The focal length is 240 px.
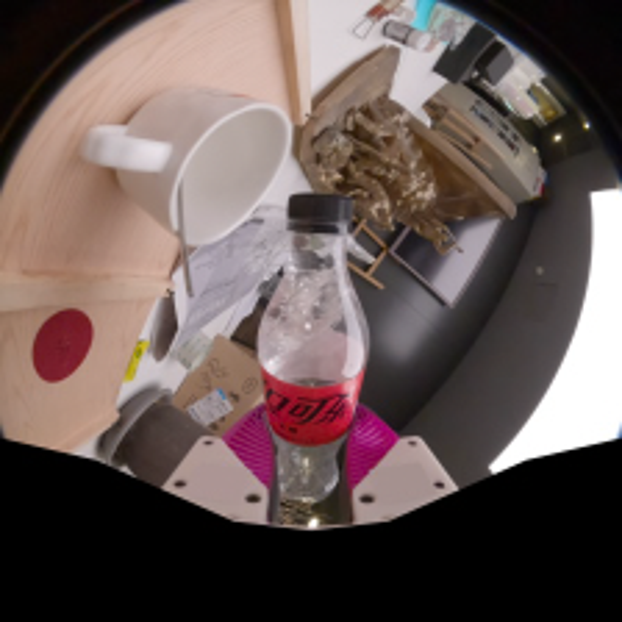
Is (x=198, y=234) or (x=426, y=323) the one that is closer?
(x=198, y=234)

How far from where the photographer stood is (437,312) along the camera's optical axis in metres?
2.322

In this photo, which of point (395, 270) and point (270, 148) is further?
point (395, 270)

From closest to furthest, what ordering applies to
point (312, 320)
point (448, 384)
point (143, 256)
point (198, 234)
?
point (312, 320) < point (198, 234) < point (143, 256) < point (448, 384)

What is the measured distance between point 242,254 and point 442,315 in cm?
243.3

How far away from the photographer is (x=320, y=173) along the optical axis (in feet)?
1.233

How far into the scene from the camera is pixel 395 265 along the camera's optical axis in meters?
2.267

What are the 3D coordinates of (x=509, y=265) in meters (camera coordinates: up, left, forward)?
(0.545, -2.416, 2.180)

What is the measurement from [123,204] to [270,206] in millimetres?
291

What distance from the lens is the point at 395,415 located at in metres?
2.545

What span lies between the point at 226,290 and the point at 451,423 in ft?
8.159

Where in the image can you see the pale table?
(70, 265)

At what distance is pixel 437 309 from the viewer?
7.602 feet

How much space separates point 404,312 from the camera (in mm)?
2341

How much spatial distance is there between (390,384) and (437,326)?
2.675ft

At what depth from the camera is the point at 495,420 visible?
4.853 ft

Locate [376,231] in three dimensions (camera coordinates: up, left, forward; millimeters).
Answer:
(755, -618, 2218)

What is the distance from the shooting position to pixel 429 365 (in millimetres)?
2423
